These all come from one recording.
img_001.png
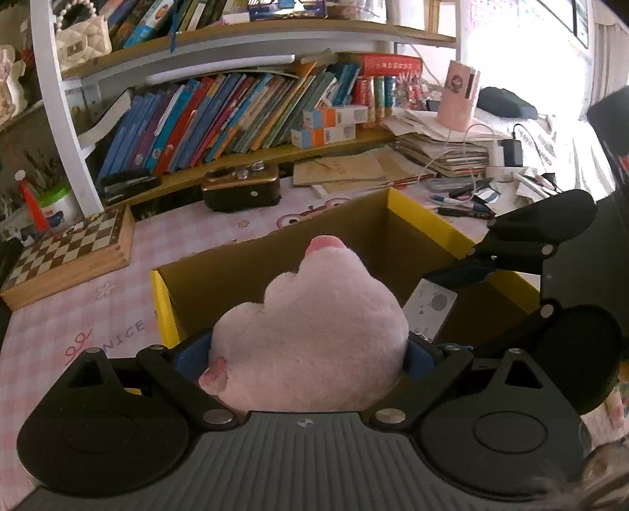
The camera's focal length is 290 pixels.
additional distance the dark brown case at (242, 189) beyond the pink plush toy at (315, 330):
36 cm
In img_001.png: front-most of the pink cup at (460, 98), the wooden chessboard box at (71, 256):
the wooden chessboard box
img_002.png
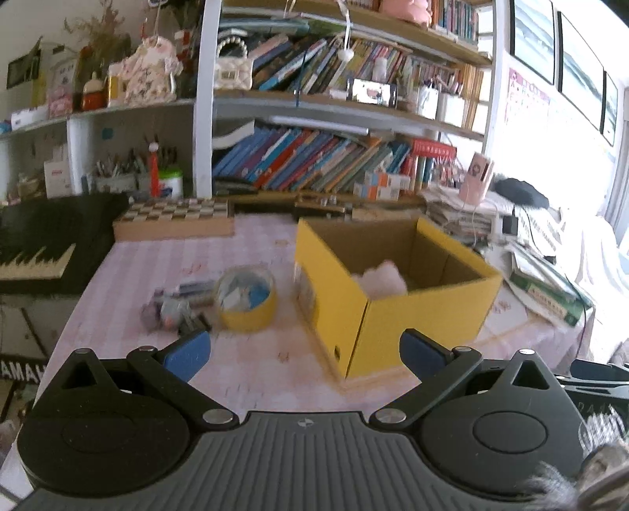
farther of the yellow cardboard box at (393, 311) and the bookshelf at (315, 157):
the bookshelf
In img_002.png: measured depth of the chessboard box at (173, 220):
58 cm
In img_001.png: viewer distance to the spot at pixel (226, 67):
47 cm
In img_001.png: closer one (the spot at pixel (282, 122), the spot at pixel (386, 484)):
the spot at pixel (386, 484)
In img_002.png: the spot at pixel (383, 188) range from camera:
87 cm
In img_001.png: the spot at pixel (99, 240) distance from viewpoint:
38 cm
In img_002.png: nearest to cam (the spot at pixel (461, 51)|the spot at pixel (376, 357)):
the spot at pixel (376, 357)
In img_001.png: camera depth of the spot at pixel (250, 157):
59 cm
